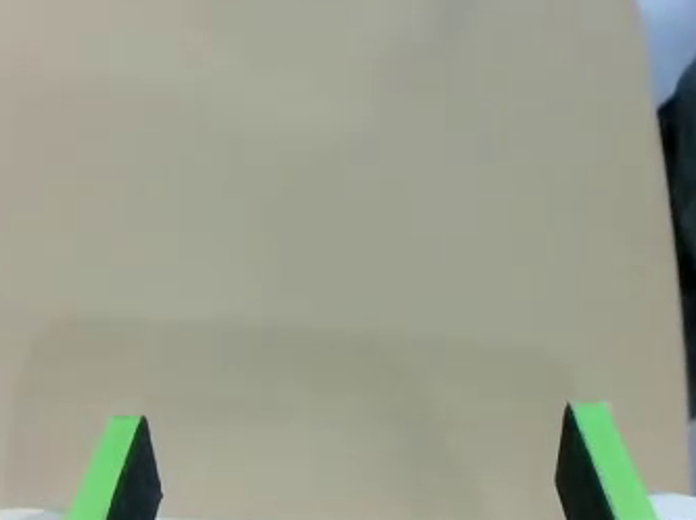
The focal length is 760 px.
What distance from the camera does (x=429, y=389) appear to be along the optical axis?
0.45 m

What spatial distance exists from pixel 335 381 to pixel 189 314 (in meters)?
0.09

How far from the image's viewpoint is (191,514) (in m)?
0.41

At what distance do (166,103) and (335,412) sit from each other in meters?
0.22

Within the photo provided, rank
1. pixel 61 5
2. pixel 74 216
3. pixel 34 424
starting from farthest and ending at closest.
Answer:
pixel 61 5, pixel 74 216, pixel 34 424

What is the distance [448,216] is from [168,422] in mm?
213

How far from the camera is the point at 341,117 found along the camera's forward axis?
0.48 meters

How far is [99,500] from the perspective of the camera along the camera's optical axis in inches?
4.44

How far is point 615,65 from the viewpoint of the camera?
1.735 feet

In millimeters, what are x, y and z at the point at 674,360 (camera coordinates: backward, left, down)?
(-476, -217, 69)

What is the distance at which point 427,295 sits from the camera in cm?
46.2

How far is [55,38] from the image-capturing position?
18.46 inches

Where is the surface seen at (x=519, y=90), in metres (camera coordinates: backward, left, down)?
(-0.509, -0.119, -0.116)

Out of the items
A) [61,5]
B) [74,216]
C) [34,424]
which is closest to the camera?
[34,424]

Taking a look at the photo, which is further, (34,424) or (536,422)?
(536,422)

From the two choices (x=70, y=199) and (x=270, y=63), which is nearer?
(x=70, y=199)

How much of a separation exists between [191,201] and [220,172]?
0.085ft

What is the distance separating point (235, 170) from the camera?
1.525 ft

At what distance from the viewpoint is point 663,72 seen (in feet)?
5.33

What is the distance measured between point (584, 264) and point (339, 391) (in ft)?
0.59

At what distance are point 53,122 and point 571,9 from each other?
1.246 feet

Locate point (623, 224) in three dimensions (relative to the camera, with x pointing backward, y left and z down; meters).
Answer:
(-0.495, -0.188, -0.023)
